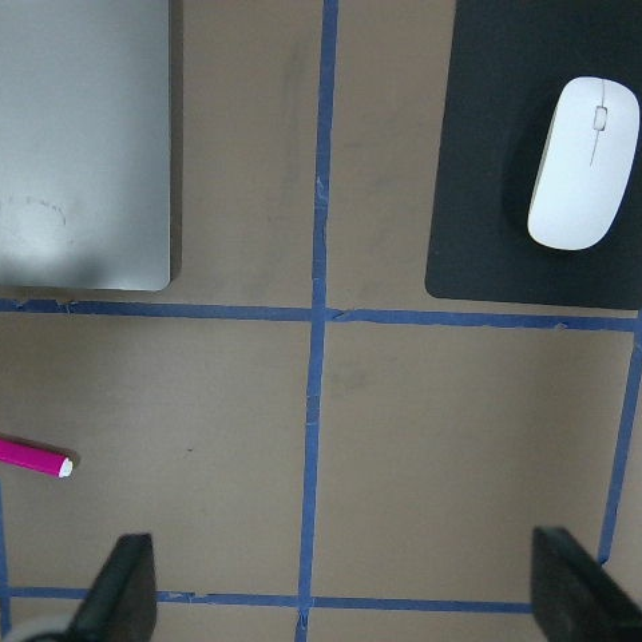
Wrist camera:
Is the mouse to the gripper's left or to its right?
right
